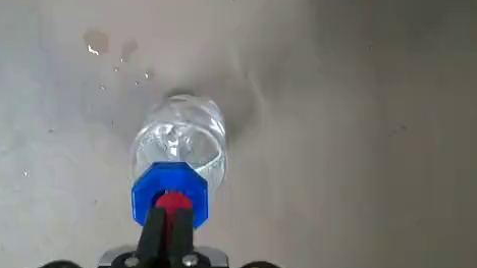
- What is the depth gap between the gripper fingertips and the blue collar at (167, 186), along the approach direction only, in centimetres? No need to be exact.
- 2 centimetres
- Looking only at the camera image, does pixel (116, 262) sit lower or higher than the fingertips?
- lower
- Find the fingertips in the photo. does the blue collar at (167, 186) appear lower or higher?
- higher
